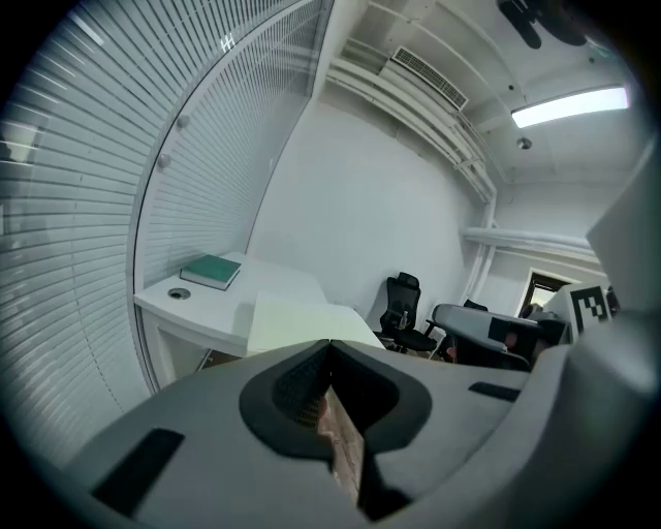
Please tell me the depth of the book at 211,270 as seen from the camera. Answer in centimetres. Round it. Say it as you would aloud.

forty-nine centimetres

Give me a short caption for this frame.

Fisheye gripper view of an office

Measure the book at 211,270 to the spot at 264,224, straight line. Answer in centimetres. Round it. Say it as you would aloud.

one hundred three centimetres

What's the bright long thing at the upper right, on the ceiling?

A ceiling light

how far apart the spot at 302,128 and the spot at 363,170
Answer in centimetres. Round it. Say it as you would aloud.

eighty-one centimetres

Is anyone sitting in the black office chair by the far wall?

No, it's empty

